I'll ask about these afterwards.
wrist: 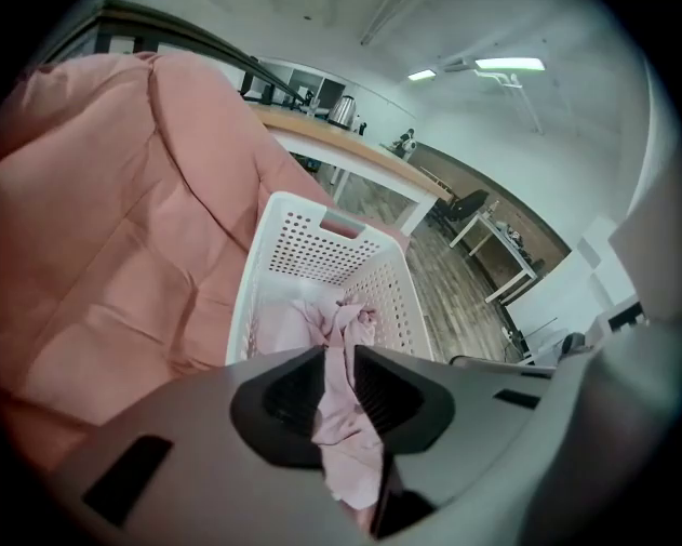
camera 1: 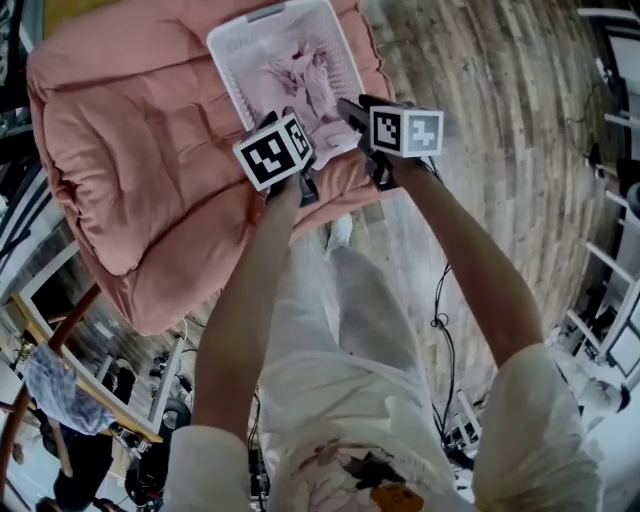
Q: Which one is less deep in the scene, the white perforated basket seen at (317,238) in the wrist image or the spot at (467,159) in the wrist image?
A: Pretty sure it's the white perforated basket seen at (317,238) in the wrist image.
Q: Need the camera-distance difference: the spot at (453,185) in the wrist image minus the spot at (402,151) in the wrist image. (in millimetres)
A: Estimated -835 millimetres.
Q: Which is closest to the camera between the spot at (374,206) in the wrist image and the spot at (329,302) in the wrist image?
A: Going with the spot at (329,302) in the wrist image.
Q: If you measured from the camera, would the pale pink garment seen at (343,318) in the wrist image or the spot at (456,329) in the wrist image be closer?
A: Going with the pale pink garment seen at (343,318) in the wrist image.
